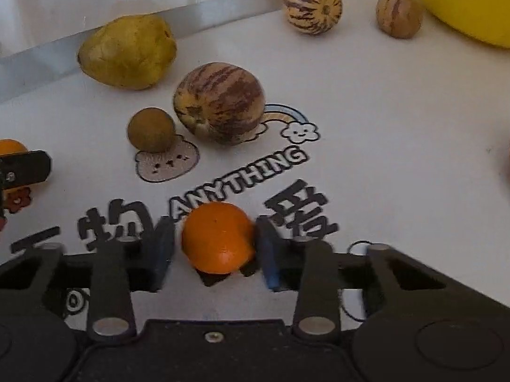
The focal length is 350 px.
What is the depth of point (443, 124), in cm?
21.0
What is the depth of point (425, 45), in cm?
27.9
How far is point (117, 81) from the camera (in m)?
0.241
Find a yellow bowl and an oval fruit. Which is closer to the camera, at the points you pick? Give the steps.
Yellow bowl: at (493, 2), depth ≈ 22.3 cm
Oval fruit: at (219, 100), depth ≈ 18.5 cm
Depths: 18.5 < 22.3
Answer: oval fruit
